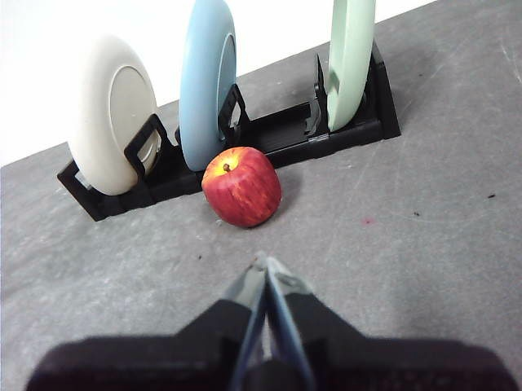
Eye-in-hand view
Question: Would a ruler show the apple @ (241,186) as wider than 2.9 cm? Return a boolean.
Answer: True

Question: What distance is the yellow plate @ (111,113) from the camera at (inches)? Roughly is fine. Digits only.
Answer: 16

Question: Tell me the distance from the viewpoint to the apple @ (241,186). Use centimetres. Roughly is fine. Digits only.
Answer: 31

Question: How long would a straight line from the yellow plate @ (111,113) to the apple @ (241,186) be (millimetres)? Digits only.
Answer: 188

